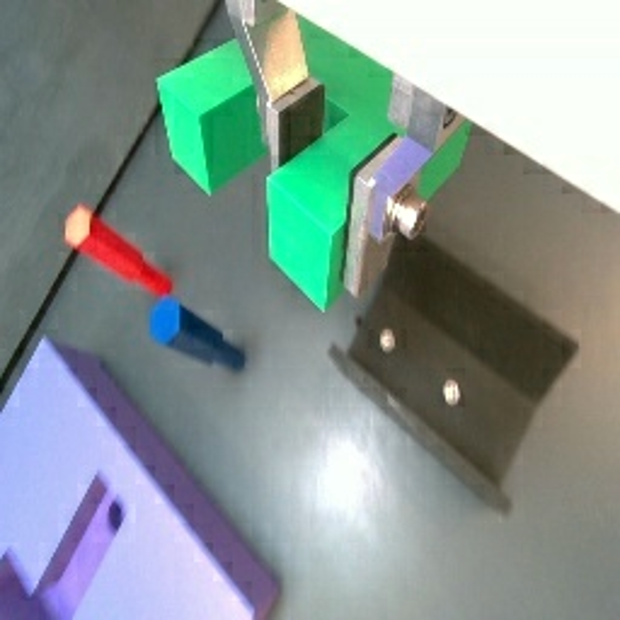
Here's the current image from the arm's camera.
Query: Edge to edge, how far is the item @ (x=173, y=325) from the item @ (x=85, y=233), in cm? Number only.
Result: 6.9
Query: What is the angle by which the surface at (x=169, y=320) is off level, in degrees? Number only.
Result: 2
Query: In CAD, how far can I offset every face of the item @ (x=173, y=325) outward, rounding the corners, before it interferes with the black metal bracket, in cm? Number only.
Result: 7.7
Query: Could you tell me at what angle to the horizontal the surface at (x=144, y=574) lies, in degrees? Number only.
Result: 0
